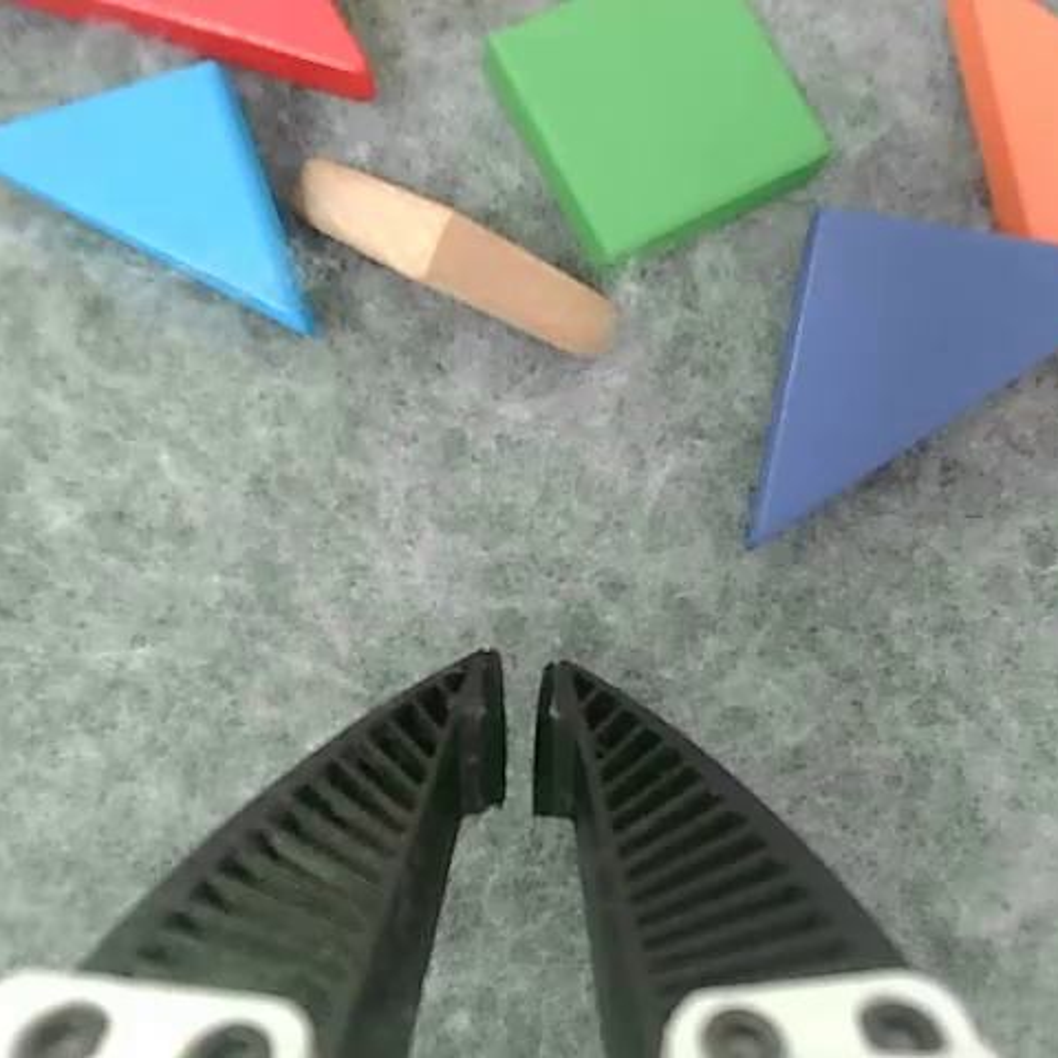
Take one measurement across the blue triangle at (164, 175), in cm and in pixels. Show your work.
Physical span ~ 2.5 cm
Edge pixels: (130, 242), (220, 68)
Span in the image = sqrt((220 - 130)**2 + (242 - 68)**2) = 196 px
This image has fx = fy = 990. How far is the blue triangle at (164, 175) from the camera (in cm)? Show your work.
Distance from the camera = focal length * physical span / span in the image = 990 * 2.5 / 196 = 12.6 cm
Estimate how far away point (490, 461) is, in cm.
13.6
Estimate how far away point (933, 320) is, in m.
0.13
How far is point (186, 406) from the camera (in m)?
0.13
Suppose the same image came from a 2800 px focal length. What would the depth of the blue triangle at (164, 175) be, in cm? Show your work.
Distance from the camera = focal length * physical span / span in the image = 2800 * 2.5 / 196 = 35.7 cm
